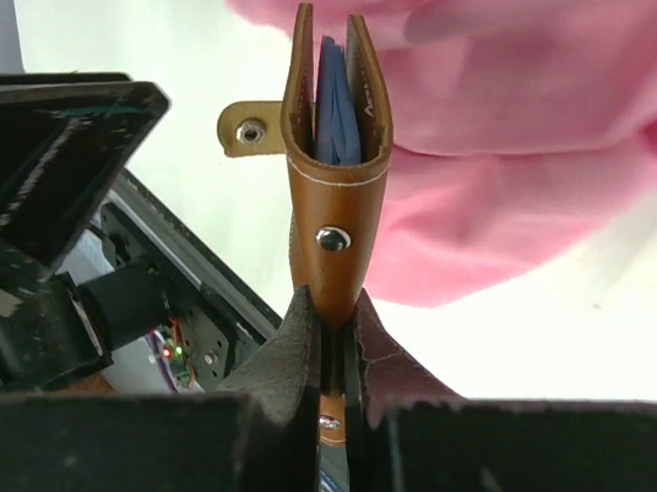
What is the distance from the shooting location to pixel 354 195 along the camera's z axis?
93 mm

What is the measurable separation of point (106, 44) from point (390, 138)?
0.382m

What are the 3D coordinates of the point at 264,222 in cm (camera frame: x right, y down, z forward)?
(-4.1, -1.5, 34.0)

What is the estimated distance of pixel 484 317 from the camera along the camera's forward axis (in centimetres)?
24.5

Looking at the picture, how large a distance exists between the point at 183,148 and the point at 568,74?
283 mm

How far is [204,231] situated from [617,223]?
0.289 meters

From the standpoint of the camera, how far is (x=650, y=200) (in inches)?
6.98

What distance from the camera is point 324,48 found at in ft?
0.395

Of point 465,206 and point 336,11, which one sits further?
point 465,206

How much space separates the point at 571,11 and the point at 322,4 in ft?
0.312

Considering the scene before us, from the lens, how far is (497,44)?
0.174 m

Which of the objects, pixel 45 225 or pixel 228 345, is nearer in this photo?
pixel 45 225

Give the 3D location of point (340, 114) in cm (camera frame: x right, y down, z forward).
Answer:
(0.2, -2.7, 10.8)

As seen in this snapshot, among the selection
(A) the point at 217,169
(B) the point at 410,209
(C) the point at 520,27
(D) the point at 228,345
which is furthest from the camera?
(D) the point at 228,345

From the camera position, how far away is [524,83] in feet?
0.559

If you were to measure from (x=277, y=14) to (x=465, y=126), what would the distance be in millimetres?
91

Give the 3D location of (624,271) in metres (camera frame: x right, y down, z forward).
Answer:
(0.109, 0.009, 0.192)

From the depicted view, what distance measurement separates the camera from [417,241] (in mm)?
247

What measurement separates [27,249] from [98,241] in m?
0.385

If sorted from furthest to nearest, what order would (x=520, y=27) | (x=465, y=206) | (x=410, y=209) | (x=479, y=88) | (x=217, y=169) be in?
(x=217, y=169), (x=410, y=209), (x=465, y=206), (x=479, y=88), (x=520, y=27)

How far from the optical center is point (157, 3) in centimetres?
33.9

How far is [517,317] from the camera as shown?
23.2cm
